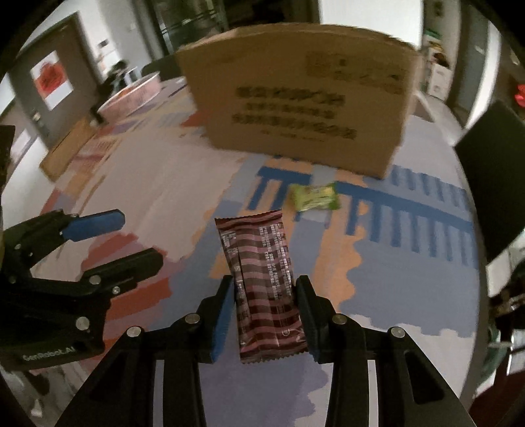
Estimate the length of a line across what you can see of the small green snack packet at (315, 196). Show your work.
Physical size ~ 5.3 cm
Edges: (285, 199), (338, 195)
Size in the image = sqrt((338 - 285)**2 + (199 - 195)**2) = 53 px
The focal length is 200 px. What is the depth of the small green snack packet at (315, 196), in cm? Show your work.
Distance from the camera = focal length * physical size / size in the image = 200 * 5.3 / 53 = 20.0 cm
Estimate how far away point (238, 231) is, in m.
0.13
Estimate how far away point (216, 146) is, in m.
0.26
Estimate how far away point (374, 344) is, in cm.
6.3
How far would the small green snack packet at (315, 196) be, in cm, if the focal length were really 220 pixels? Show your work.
Distance from the camera = focal length * physical size / size in the image = 220 * 5.3 / 53 = 22.0 cm
